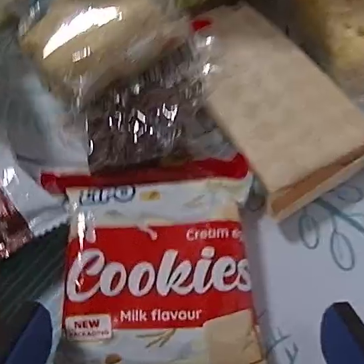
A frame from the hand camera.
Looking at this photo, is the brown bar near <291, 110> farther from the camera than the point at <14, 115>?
No

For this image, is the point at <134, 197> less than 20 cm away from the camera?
Yes

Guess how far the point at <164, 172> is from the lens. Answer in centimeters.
About 14.7 cm

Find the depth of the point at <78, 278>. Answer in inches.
About 5.0 in

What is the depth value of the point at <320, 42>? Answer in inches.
About 7.1 in

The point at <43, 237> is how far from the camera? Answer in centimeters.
About 15.4 cm

